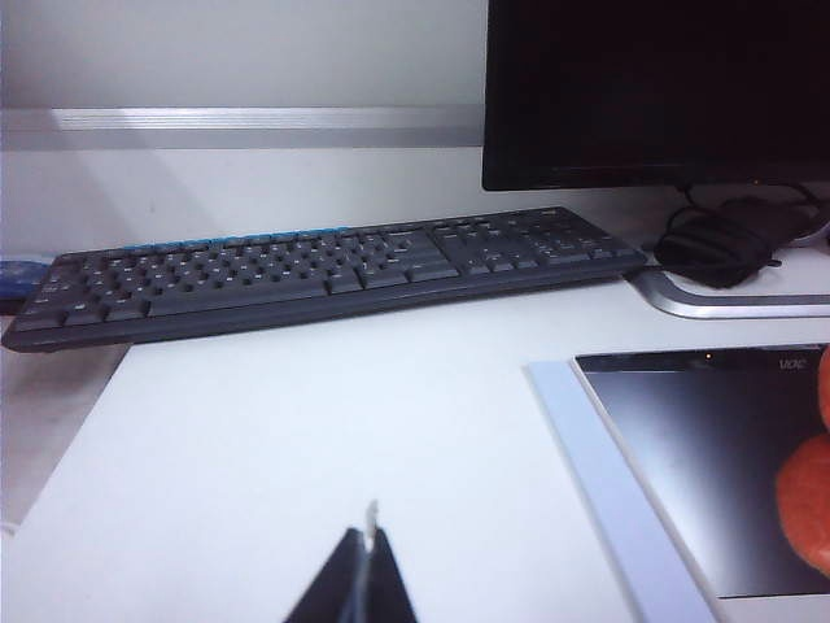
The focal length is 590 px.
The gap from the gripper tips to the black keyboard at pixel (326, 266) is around 0.345 meters.
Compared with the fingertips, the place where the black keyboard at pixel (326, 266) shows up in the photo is higher.
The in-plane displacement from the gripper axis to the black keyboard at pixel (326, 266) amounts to 0.066 meters left and 0.098 meters down.
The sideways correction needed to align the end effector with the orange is 0.177 meters right.
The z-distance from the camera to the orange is 0.258 meters.
